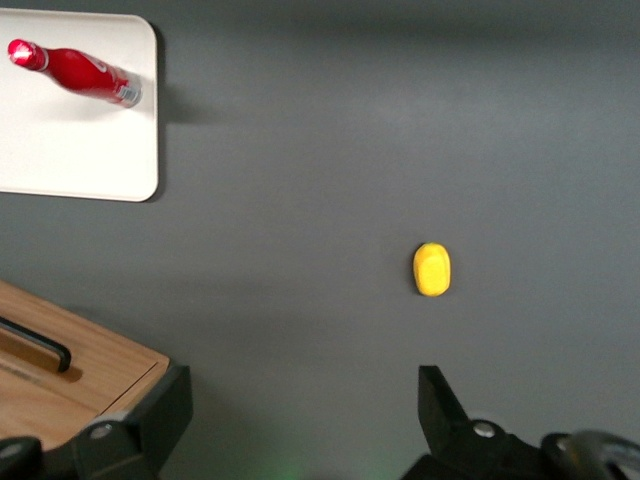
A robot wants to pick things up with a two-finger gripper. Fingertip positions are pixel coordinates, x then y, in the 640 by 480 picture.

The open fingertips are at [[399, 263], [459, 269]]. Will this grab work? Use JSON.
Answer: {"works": true}

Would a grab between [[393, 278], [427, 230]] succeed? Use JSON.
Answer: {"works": false, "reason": "slips"}

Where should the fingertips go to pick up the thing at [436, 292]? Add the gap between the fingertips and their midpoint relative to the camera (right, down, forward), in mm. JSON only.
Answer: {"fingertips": [[406, 267], [452, 266]], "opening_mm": 68, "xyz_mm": [156, 40, 576]}

